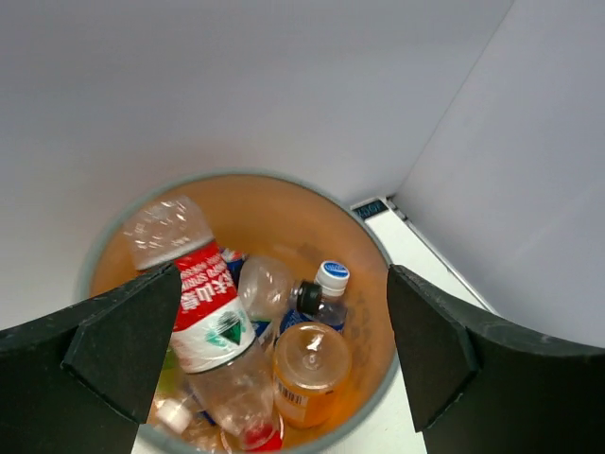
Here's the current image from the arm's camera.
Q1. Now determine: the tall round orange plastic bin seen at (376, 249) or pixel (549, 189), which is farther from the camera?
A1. pixel (549, 189)

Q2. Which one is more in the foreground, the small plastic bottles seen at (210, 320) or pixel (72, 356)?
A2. pixel (72, 356)

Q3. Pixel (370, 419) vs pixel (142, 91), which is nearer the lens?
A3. pixel (142, 91)

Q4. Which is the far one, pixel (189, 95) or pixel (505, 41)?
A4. pixel (505, 41)

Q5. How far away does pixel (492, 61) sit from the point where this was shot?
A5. 556 mm

